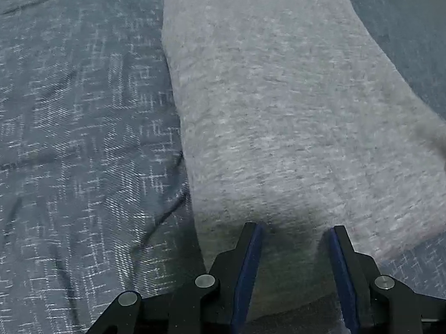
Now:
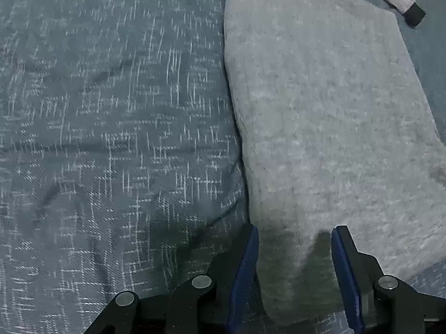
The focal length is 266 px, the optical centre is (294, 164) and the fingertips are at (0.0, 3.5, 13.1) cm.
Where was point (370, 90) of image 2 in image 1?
[321, 53]
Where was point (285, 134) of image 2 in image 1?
[212, 114]
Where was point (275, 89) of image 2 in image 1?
[202, 63]
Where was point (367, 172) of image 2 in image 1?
[319, 142]
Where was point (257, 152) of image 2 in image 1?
[187, 138]
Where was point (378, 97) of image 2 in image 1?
[331, 59]
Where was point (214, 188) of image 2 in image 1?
[159, 182]
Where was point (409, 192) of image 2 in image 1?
[377, 162]
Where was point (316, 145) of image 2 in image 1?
[249, 119]
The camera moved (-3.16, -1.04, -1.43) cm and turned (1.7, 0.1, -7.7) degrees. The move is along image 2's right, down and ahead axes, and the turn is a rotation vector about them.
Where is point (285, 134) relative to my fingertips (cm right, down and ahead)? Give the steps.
In image 1: (212, 114)
Lens distortion: small
With the camera's turn undone = (212, 114) rotated by (-1.7, -0.1, 7.7) degrees = (219, 112)
Parallax in x = 219 - 285 = -66 px
Pixels from centre = 219 - 294 = -75 px
Depth = (focal length * move right - pixels from centre * move ahead) / parallax = (266 * (-3.16) - (-75) * (-1.43)) / (-66) = (-840.56 - 107.25) / (-66) = -947.81 / (-66) = 14.4 cm
Right of the camera = (x - centre x) * depth / focal length = (285 - 294) * 14.4 / 266 = -0.5 cm
Down from the camera = (y - centre y) * depth / focal length = (134 - 164) * 14.4 / 266 = -1.6 cm
From the fingertips = (right, down, depth) - fingertips = (-0.5, -1.6, 14.4) - (0.0, 3.5, 13.1) = (-0.5, -5.1, 1.3) cm
Is that point where the fingertips would close? no
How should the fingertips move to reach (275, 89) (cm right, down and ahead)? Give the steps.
In image 1: (202, 63)
Lens distortion: too large to triangulate
Depth: about 15.7 cm
Right of the camera: about -1.2 cm
Down from the camera: about -4.6 cm
From the fingertips = (right, down, depth) - fingertips = (-1.2, -4.6, 15.7) - (0.0, 3.5, 13.1) = (-1.2, -8.1, 2.6) cm
Is that point where the fingertips would close? no
